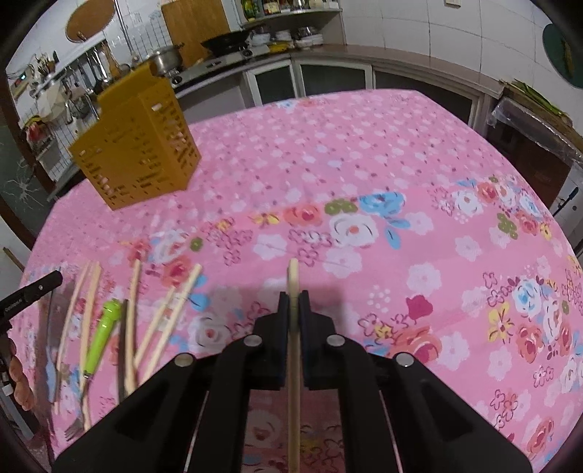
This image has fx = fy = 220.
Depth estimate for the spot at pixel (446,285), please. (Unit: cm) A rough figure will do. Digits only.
13
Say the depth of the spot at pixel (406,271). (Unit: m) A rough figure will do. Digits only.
0.14
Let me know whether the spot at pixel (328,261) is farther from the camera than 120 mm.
Yes
